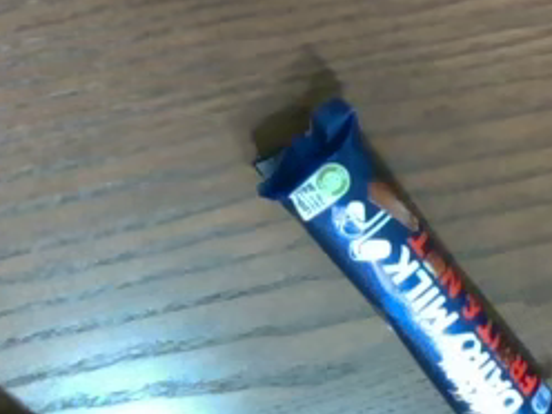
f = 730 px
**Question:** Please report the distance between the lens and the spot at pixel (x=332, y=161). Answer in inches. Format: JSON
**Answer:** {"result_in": 8.6}

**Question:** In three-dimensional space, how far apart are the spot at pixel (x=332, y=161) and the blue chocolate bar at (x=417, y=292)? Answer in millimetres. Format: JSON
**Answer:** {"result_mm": 50}

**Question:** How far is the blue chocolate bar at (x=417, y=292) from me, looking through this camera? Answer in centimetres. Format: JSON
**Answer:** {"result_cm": 22.8}

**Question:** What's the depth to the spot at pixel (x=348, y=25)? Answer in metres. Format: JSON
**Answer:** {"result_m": 0.232}

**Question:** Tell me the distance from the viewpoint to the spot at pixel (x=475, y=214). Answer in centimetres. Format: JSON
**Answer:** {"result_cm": 24.7}

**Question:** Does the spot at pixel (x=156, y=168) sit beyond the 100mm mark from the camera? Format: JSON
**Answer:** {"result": true}

